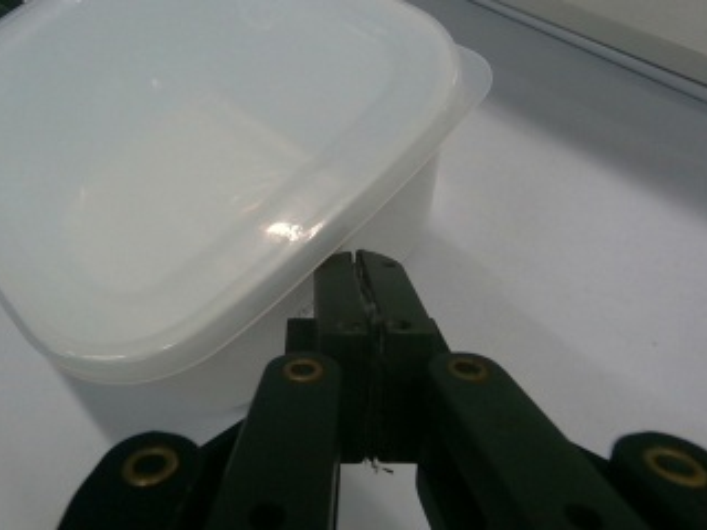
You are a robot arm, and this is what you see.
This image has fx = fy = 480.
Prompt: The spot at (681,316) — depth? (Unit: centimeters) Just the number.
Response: 14.4

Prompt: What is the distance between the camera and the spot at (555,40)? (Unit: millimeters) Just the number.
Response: 197

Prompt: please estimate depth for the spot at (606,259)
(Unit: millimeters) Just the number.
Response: 153

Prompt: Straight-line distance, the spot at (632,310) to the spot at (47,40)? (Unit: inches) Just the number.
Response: 7.3

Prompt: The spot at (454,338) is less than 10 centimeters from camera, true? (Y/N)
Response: N.

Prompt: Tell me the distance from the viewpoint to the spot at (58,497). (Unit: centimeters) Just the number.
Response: 13.2

